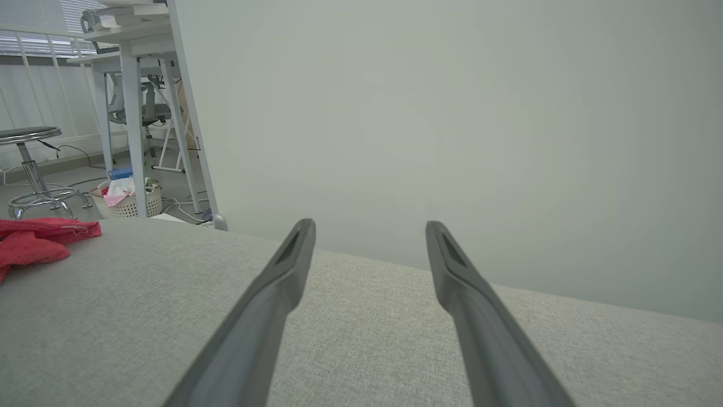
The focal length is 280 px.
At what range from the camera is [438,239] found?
0.095 meters

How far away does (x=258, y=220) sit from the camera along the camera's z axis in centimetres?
71.6

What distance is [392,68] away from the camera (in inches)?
17.95

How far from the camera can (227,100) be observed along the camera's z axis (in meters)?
0.613

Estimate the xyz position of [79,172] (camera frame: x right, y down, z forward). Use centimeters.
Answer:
(-238.0, -26.6, 226.4)

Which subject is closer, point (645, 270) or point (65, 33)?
point (645, 270)

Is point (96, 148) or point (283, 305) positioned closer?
point (283, 305)

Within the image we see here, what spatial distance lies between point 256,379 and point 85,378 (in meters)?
0.228

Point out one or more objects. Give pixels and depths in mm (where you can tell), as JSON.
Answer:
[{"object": "garment", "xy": [39, 239]}, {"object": "pale wall panel", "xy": [452, 113], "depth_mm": 446}, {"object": "stool", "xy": [34, 169]}, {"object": "basket", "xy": [127, 202], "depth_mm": 1249}]

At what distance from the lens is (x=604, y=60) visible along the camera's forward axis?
34.9 cm

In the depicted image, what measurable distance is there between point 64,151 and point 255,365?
3.409 m

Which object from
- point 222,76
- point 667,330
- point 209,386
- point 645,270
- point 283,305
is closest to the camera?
point 209,386

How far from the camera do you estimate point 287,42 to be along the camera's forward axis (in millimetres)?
509

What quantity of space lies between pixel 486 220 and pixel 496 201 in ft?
0.128

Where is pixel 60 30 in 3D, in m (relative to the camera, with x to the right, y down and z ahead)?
(-2.461, -1.425, 2.104)

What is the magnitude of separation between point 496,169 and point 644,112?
0.645ft

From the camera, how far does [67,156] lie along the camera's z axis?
231.2 cm

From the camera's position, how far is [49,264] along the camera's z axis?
32.5 centimetres
